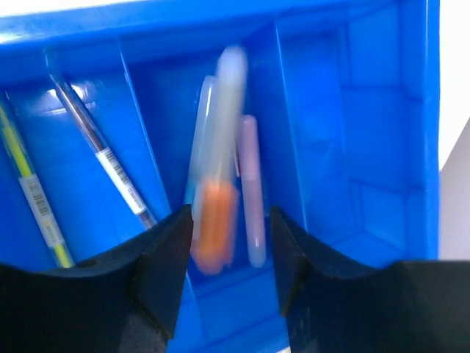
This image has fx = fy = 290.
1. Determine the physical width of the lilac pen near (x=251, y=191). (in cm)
1.5
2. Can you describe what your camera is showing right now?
I see a blue tray split into compartments, with several pens or markers lying in it and my dark gripper fingers reaching in from the bottom.
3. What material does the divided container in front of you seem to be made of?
It looks like it is made of plastic.
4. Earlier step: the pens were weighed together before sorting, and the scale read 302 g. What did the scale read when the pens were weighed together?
302 g
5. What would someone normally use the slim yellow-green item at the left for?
It looks like a pen or marker, which is normally used for writing or drawing.
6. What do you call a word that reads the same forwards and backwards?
A palindrome
